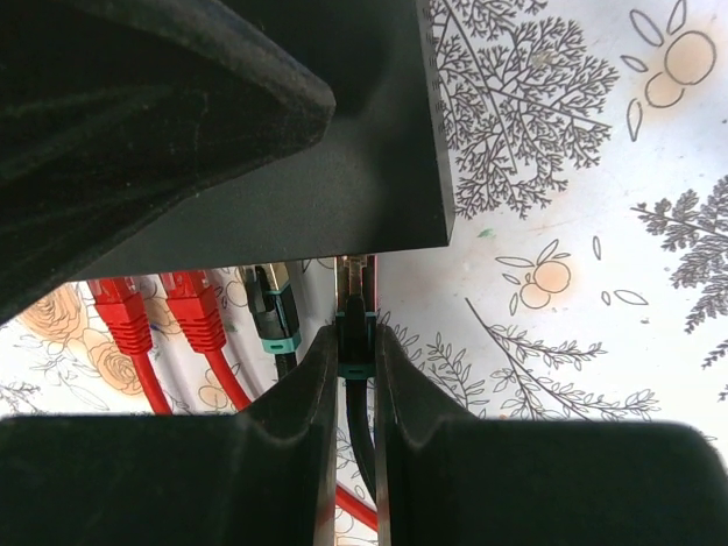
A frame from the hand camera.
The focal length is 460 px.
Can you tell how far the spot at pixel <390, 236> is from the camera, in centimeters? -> The distance from the camera to the spot at pixel <390, 236> is 11.2 centimeters.
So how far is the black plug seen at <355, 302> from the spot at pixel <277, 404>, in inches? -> The actual distance between the black plug seen at <355, 302> and the spot at pixel <277, 404> is close to 2.0 inches.
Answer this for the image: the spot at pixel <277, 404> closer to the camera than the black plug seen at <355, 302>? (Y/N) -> Y
